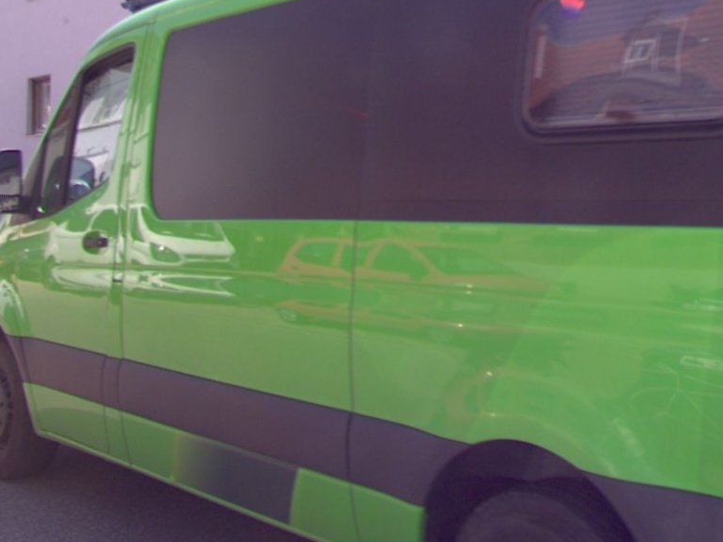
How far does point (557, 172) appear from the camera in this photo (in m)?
2.33

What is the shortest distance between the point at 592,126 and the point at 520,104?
24 cm

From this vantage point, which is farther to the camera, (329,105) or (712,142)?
(329,105)

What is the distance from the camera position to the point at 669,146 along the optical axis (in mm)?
2030

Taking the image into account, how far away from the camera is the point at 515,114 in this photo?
95.9 inches

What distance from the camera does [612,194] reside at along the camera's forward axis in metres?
2.11

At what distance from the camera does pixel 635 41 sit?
6.95ft

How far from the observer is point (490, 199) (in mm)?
2470

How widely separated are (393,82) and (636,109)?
0.95 m

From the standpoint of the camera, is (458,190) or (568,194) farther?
(458,190)

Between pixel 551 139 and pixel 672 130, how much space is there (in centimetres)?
36

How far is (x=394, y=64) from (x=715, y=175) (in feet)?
3.71

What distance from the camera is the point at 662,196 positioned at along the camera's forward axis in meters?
2.01

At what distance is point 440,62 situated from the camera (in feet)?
8.70

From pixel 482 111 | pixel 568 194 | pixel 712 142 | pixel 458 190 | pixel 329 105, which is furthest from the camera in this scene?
pixel 329 105

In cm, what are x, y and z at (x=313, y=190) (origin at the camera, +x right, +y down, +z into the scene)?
(-15, -26, 319)

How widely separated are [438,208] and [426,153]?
0.57 feet

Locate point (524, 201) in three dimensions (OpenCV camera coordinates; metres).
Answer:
(0.42, -0.17, 2.42)

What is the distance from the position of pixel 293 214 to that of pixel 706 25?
1.58 m

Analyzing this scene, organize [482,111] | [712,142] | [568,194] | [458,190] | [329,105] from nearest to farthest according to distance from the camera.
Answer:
[712,142], [568,194], [482,111], [458,190], [329,105]

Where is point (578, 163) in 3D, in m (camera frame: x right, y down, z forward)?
(0.55, -0.26, 2.32)

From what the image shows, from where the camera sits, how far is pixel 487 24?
2.50 m
